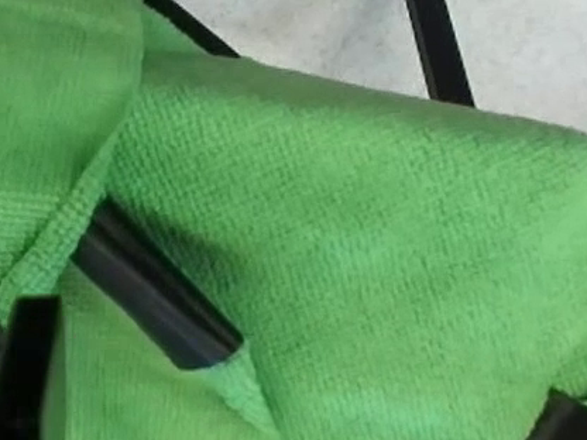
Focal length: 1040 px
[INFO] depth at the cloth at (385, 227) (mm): 228
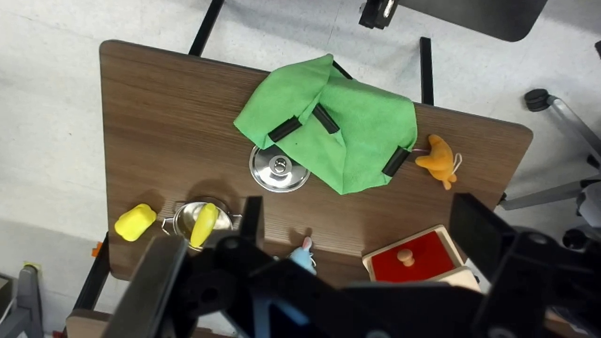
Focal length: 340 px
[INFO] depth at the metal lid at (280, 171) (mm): 536
